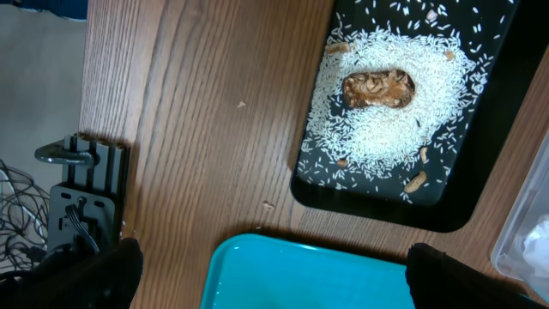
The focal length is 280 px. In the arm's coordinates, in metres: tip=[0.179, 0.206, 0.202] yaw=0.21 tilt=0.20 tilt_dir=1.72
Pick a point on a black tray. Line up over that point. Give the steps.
Black tray: at (441, 214)
Going straight down, the gripper lands at: (272, 136)
Offset right in the picture ≈ 0.187 m
Offset up in the picture ≈ -0.082 m
Picture right, in the arm's axes = (cos(yaw), sin(yaw)) = (cos(0.21), sin(0.21)) = (0.978, 0.208)
Picture up, in the arm's axes = (-sin(yaw), cos(yaw)) = (-0.208, 0.978)
Move = offset right × picture right + offset up × picture up = 0.187 × (0.978, 0.208) + (-0.082) × (-0.208, 0.978) = (0.200, -0.041) m
New position = tip + move = (0.179, 0.206) + (0.200, -0.041) = (0.379, 0.165) m
Length of the move = √(0.200² + (-0.041)²) = 0.204 m
Already lined up (within 0.02 m)? 0.204 ≥ 0.02, so no
